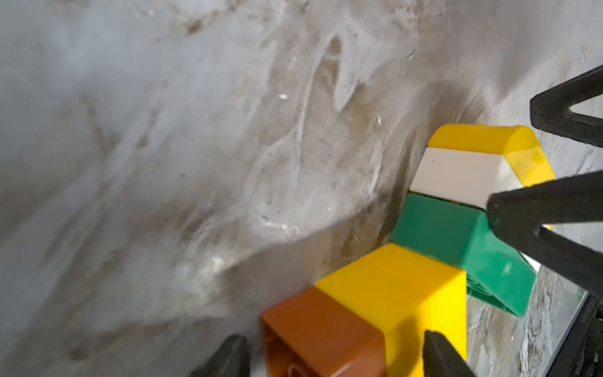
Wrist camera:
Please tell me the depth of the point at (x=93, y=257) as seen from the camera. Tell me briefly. Close to 0.080 m.
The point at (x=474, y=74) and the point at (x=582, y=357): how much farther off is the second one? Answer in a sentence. I'd say 0.142 m.
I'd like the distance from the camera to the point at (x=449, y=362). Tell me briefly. Somewhere near 0.080 m.
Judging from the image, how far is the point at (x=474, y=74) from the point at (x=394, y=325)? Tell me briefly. Straight line: 0.116 m.
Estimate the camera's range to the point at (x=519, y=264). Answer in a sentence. I'd say 0.130 m.
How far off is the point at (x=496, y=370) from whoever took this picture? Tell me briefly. Around 0.213 m.
